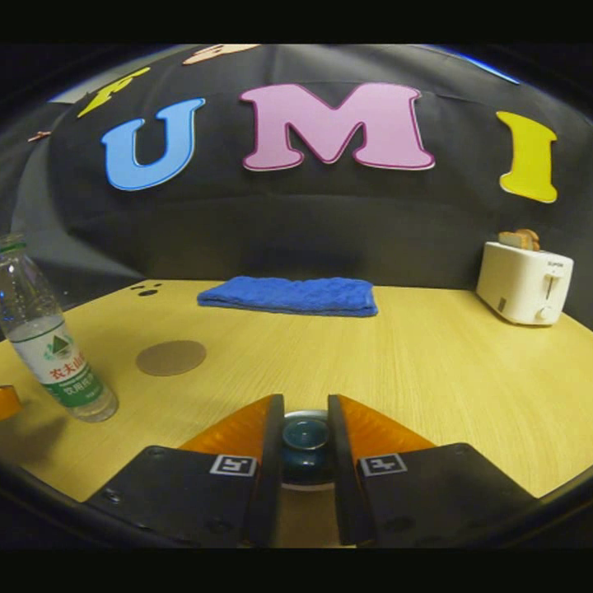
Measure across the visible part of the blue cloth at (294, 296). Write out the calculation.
Physical size ≈ 37.1 cm
Edge pixels: (198, 296), (374, 297)
Apparent size = √((374 - 198)² + (297 - 296)²) = 176 px
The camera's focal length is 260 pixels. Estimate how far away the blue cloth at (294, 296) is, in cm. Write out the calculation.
Distance from the camera = focal length · physical size / apparent size = 260 · 37.1 / 176 = 54.8 cm
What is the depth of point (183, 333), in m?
0.414
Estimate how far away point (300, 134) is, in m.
0.441
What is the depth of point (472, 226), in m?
0.488
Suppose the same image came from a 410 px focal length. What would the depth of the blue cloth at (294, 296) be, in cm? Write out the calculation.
Distance from the camera = focal length · physical size / apparent size = 410 · 37.1 / 176 = 86.4 cm
